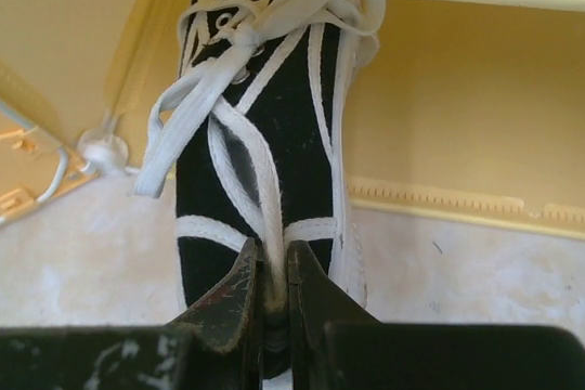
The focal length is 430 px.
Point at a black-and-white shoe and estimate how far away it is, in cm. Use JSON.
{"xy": [273, 56], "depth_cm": 15.7}
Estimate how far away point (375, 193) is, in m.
0.239
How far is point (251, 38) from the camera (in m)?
0.155
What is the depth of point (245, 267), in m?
0.123
